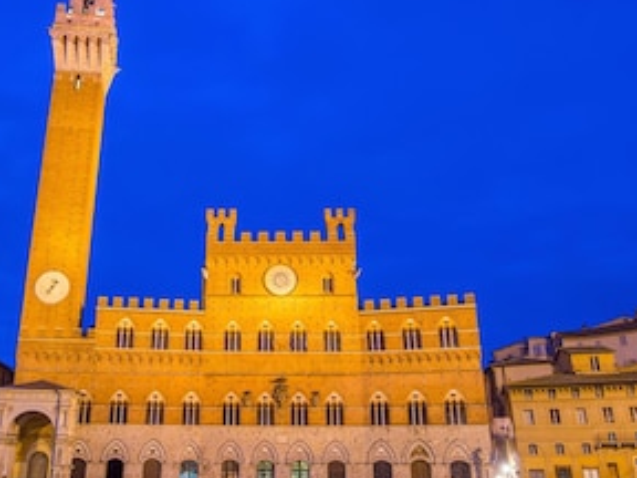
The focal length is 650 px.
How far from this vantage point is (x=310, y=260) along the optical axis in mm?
47041

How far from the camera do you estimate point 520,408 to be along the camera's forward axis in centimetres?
4427

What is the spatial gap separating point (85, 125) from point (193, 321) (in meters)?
17.3

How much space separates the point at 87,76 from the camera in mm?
49404

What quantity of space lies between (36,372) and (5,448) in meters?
5.84

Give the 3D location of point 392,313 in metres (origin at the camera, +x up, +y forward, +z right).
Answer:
(-5.12, 45.93, 4.95)

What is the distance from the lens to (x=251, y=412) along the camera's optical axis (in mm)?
43757

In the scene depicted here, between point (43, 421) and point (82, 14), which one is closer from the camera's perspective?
point (43, 421)

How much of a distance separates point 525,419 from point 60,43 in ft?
143

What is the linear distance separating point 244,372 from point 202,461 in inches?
245

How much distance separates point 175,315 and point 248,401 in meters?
7.72

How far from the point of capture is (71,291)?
43.7 m

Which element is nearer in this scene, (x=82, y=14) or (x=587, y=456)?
(x=587, y=456)

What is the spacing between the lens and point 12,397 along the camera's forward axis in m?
37.6

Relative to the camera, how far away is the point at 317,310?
4624cm

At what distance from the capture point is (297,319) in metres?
46.0

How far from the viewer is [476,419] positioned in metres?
43.3

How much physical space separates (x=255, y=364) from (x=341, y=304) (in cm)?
733

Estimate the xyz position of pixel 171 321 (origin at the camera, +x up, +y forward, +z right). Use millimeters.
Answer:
(-5767, 44749, -10351)

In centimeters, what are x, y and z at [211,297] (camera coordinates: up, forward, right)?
(-412, 4548, -769)
